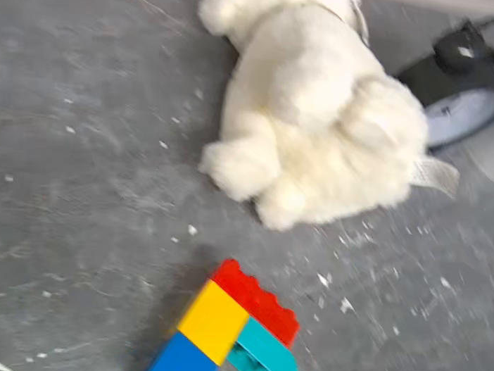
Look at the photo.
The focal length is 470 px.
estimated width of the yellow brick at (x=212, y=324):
3 cm
